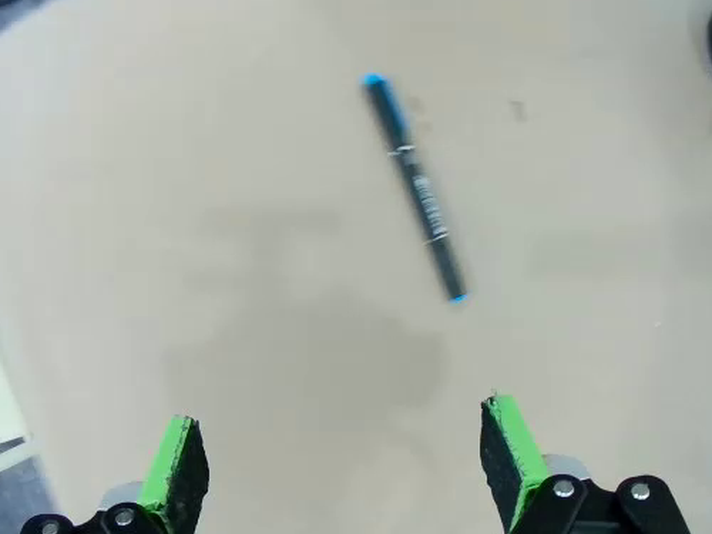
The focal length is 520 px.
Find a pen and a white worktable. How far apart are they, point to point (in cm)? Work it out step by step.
Pen: at (380, 94), depth ≈ 26.7 cm
White worktable: at (200, 247), depth ≈ 29.4 cm
Offset in the image plane ≈ 13.1 cm
Depth offset = 29.4 − 26.7 = 2.7 cm
Distance = √(offset in the image plane² + depth offset²) = √(13.1² + 2.7²) = 13.4 cm
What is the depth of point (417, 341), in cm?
28.0
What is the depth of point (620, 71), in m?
0.25
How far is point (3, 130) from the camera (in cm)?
31.0
